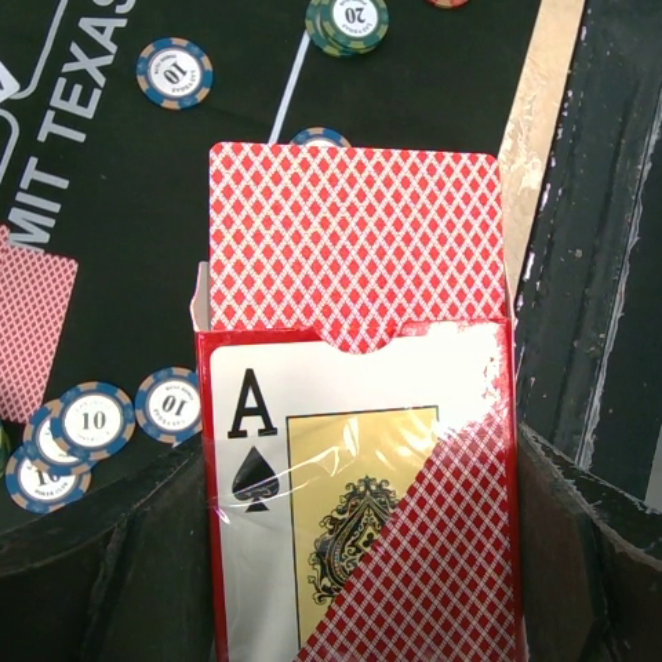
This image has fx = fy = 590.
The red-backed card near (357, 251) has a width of 0.043 m.
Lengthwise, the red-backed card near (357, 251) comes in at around 0.061 m.
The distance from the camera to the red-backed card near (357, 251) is 0.123 m.
